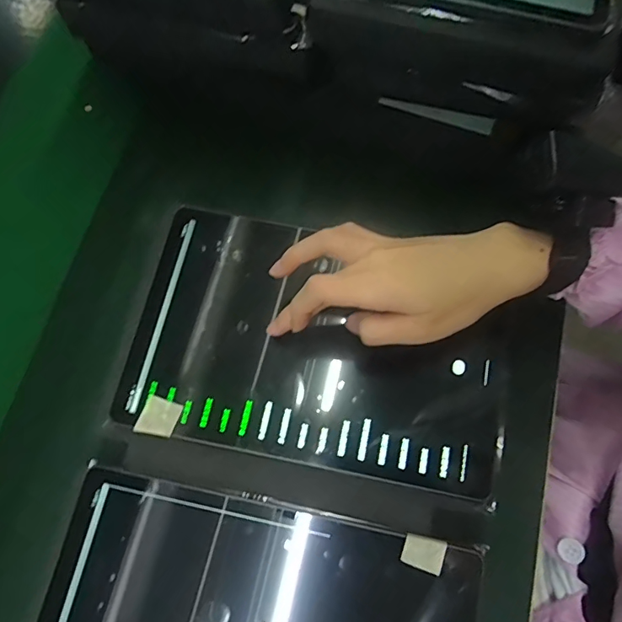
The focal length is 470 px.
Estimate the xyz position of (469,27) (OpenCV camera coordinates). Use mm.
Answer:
(94, -167, 289)

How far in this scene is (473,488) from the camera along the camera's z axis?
0.29 m

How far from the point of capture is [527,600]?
0.935ft

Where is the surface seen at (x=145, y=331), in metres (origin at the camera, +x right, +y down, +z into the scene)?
(-0.116, 0.015, 0.335)

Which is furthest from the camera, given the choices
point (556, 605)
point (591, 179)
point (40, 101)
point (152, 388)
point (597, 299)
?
point (40, 101)

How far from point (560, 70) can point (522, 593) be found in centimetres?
33.1

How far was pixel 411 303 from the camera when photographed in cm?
26.3

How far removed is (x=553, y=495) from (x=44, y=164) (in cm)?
57.5

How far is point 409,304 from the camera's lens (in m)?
0.26

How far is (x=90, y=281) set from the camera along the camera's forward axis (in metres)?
0.38

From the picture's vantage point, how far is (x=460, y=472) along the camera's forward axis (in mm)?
293

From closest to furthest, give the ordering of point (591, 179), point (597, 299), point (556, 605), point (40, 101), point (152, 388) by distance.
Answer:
1. point (591, 179)
2. point (597, 299)
3. point (152, 388)
4. point (556, 605)
5. point (40, 101)

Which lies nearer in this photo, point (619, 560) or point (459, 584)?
point (459, 584)

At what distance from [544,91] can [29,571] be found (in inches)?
17.74

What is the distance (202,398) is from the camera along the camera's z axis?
316 mm

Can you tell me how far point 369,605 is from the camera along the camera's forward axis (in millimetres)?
267

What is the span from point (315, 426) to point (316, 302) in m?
0.09

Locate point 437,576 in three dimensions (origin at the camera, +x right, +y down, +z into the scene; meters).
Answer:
(0.076, 0.159, 0.269)

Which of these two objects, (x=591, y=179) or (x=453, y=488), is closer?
(x=591, y=179)

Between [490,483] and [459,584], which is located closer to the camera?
[459,584]

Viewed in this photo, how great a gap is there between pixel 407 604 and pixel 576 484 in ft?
0.67

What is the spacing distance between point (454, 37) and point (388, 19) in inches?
1.64

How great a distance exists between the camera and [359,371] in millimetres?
314
